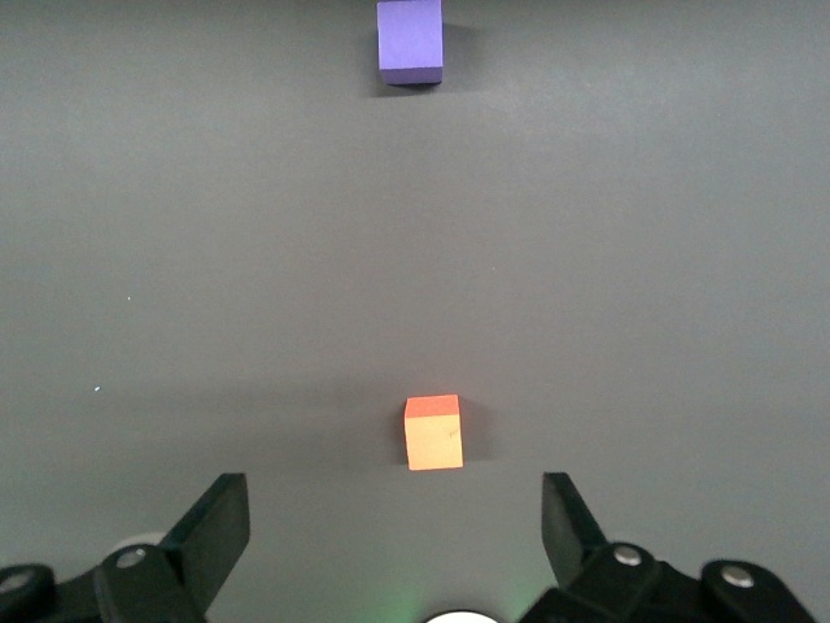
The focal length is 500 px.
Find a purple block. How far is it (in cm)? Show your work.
Position in the image: (410, 38)
Endpoints: (379, 42), (441, 42)
Size in the image = 441 - 379 = 62 px
True size ≈ 6.0 cm
Depth = focal length * true size / size in the image = 500 * 6.0 / 62 = 48.4 cm
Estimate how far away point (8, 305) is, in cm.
60.3
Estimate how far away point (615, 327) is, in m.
0.581
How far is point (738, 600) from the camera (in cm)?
9.0
